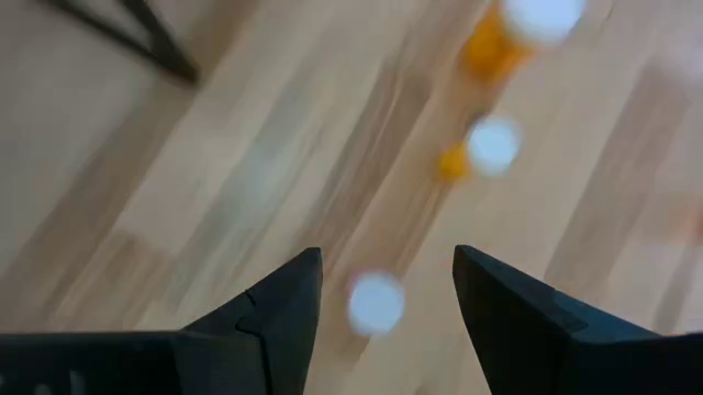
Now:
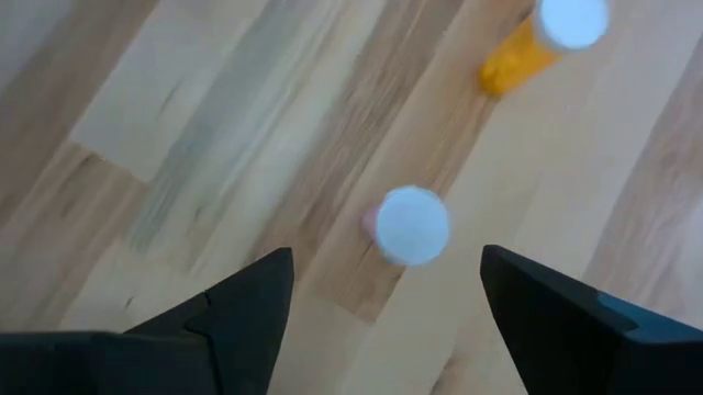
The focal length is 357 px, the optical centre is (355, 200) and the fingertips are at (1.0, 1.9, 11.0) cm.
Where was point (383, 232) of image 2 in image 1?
[355, 306]
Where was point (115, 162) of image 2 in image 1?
[152, 242]
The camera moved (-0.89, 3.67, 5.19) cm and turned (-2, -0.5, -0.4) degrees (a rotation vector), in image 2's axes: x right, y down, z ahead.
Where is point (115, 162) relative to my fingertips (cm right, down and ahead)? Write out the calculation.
Same point in image 1: (152, 242)
Lens distortion: small
Corrected for the turn = (152, 242) rotated by (2, 0.5, 0.4) degrees = (157, 228)
Parallax in y = 228 - 162 = 66 px
Pixels from centre = 228 - 200 = 28 px
Depth = (focal length * move down - pixels from centre * move ahead) / parallax = (357 * 3.67 - 28 * 5.19) / 66 = (1310.19 - 145.32) / 66 = 1164.87 / 66 = 17.6 cm
Right of the camera = (x - centre x) * depth / focal length = (115 - 355) * 17.6 / 357 = -11.8 cm
Down from the camera = (y - centre y) * depth / focal length = (162 - 200) * 17.6 / 357 = -1.9 cm
Offset = (right, down, depth) - fingertips = (-11.8, -1.9, 17.6) - (1.0, 1.9, 11.0) = (-12.8, -3.8, 6.6) cm
Between the fingers? no
